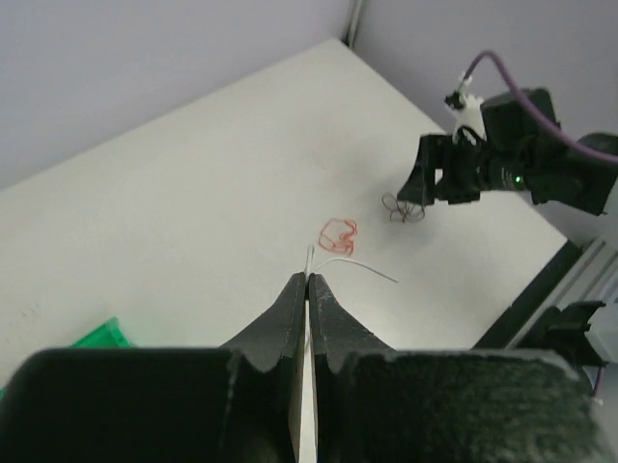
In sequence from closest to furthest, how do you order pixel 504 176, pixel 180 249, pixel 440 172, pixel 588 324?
pixel 504 176 → pixel 588 324 → pixel 180 249 → pixel 440 172

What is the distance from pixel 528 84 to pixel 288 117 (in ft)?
1.52

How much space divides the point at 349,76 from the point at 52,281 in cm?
71.6

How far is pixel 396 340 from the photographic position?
1.990ft

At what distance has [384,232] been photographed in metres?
0.69

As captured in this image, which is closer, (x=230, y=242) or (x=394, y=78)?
(x=230, y=242)

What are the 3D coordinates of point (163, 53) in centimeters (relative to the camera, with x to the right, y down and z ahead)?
(-25.6, -31.8, 64.9)

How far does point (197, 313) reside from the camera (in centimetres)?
58.3

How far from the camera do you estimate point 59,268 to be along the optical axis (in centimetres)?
58.6

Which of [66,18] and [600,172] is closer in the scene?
[600,172]

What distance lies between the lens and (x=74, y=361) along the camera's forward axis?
0.03m

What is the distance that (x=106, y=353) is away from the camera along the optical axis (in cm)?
3.4

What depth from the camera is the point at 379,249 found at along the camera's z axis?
67.6 centimetres

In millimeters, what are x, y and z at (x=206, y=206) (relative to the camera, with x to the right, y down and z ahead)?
(-186, -54, 668)

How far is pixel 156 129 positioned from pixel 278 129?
23.6cm

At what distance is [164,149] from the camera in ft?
2.33

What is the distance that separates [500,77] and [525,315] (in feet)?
1.49
